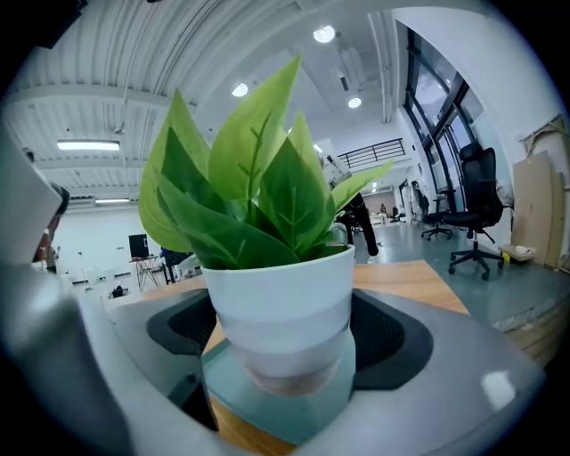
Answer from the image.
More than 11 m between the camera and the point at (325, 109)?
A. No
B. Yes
A. No

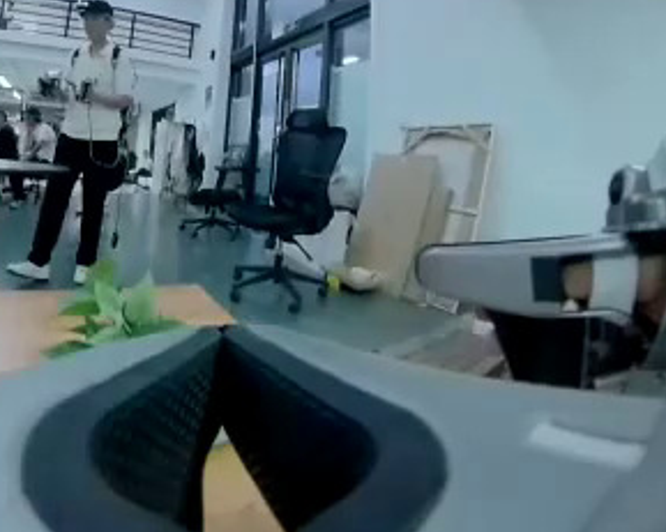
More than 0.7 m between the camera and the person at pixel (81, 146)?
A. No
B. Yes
B. Yes

